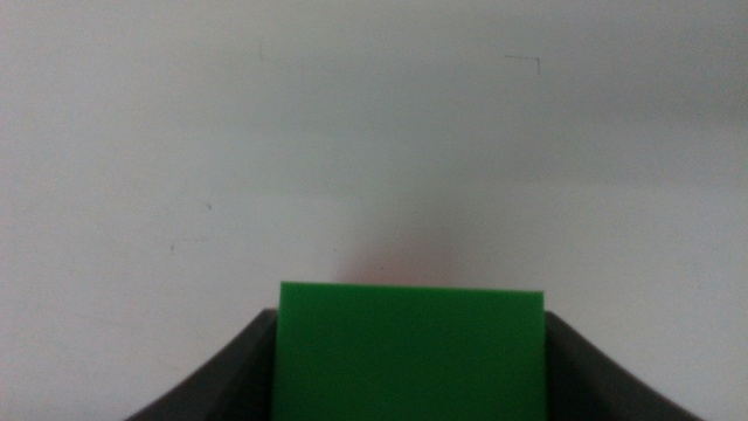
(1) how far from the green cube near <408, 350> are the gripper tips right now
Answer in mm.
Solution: 13 mm.
